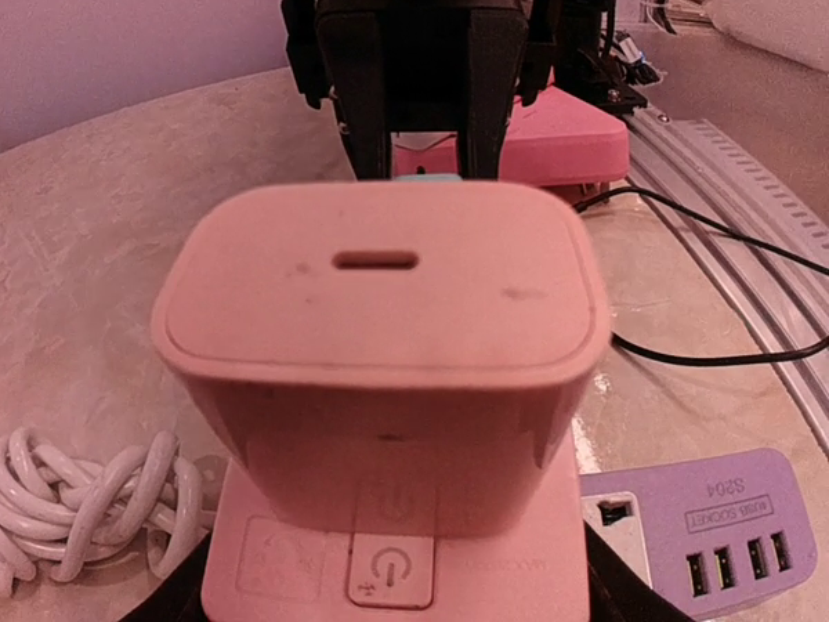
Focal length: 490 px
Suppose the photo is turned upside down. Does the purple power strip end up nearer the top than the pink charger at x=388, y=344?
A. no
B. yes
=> B. yes
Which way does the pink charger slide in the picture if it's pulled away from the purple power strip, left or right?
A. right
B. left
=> B. left
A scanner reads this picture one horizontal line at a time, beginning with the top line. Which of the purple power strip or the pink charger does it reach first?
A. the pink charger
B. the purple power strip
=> A. the pink charger
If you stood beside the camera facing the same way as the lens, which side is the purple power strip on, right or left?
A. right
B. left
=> A. right
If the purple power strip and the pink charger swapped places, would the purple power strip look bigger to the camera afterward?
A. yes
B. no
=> A. yes
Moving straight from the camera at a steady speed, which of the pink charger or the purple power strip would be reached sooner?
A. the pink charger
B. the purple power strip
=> A. the pink charger
